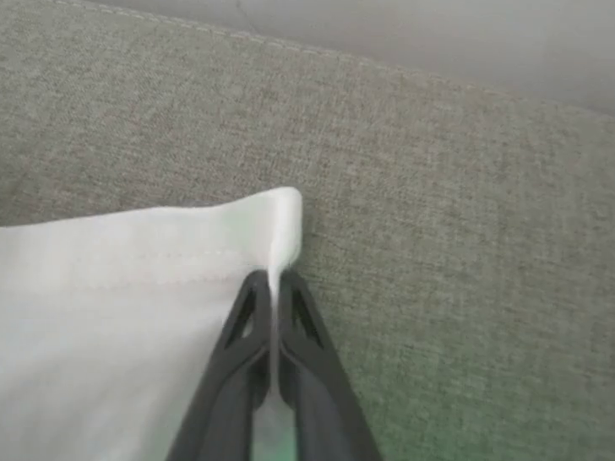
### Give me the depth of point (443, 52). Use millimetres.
217 mm.

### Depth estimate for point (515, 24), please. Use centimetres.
19.1 cm.

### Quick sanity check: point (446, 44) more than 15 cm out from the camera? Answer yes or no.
Yes.

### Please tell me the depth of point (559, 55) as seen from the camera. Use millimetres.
202 mm.

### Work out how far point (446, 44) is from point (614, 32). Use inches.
2.7 in.

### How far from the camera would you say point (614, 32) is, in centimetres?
18.4 cm.

